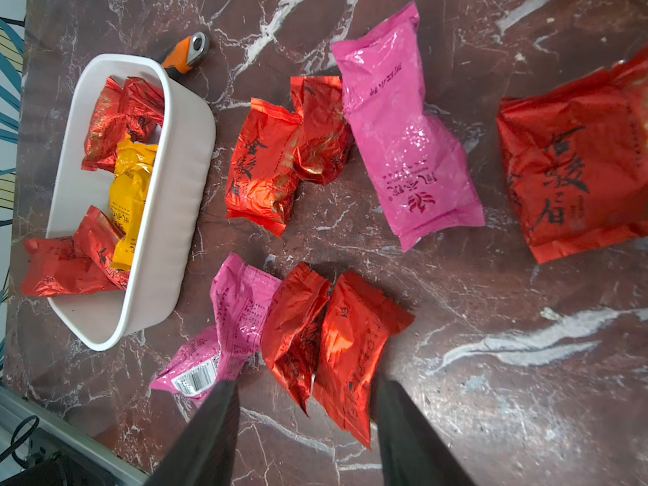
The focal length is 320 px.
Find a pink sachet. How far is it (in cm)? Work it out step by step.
Position in the image: (414, 156)
Endpoints: (370, 31), (437, 230)
Size in the image = sqrt((437 - 370)**2 + (230 - 31)**2) = 210 px
Physical size ~ 11.8 cm
Distance from the camera = focal length * physical size / size in the image = 320 * 11.8 / 210 = 18.0 cm
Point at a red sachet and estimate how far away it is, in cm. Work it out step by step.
Position in the image: (581, 154)
Endpoints: (569, 83), (611, 244)
Size in the image = sqrt((611 - 569)**2 + (244 - 83)**2) = 166 px
Physical size ~ 7.9 cm
Distance from the camera = focal length * physical size / size in the image = 320 * 7.9 / 166 = 15.2 cm
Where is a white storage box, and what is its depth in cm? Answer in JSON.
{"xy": [101, 317], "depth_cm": 32.5}
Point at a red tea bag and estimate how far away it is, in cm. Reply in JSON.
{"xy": [292, 328], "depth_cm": 20.4}
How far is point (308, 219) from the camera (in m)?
0.255
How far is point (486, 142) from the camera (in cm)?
19.4
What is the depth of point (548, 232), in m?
0.161
